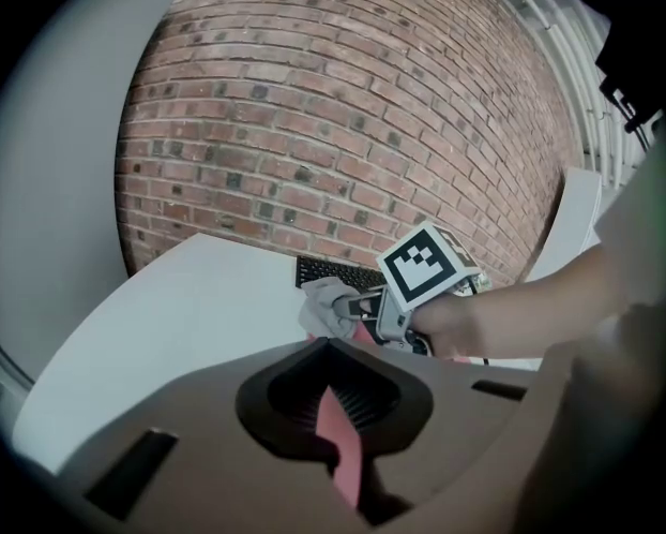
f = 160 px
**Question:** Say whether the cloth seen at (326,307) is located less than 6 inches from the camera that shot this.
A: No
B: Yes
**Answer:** A: No

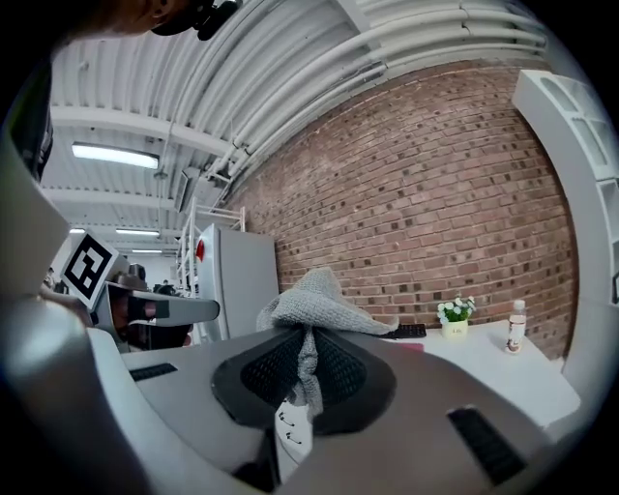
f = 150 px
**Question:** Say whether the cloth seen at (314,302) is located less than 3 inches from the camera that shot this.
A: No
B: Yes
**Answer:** A: No

